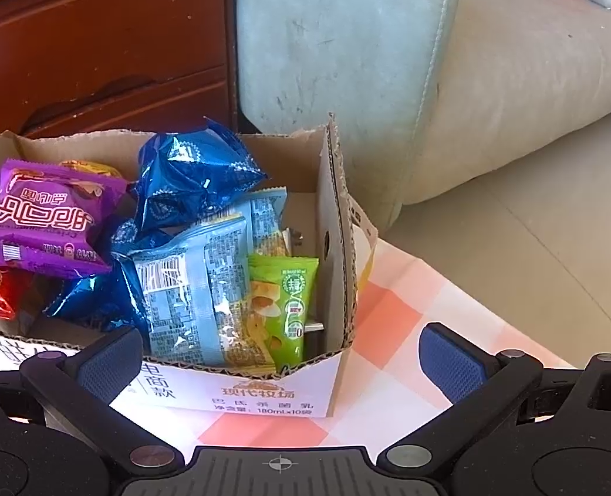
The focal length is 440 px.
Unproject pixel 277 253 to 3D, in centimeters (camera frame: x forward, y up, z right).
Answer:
(25.7, -0.3, -1.6)

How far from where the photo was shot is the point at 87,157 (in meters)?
0.332

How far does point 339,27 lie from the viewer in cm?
39.3

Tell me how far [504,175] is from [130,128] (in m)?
0.757

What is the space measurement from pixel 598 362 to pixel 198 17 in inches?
22.64

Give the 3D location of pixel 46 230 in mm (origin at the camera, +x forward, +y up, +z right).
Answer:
(199, 8, -134)

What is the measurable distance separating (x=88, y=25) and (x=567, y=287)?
2.860 feet

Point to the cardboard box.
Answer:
[328, 193]

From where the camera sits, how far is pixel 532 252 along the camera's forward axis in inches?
29.92

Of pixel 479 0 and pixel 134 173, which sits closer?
pixel 134 173

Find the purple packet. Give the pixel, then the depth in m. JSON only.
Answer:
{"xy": [47, 222], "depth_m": 0.203}

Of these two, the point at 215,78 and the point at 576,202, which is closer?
the point at 215,78

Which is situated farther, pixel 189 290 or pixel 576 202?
pixel 576 202

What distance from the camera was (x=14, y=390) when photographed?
73 millimetres

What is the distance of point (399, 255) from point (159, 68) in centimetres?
41.3

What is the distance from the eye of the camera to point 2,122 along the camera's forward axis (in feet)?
1.436

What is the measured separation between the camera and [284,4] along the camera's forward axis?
0.448 metres

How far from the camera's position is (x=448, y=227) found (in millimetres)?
781

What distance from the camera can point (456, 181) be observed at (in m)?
0.591
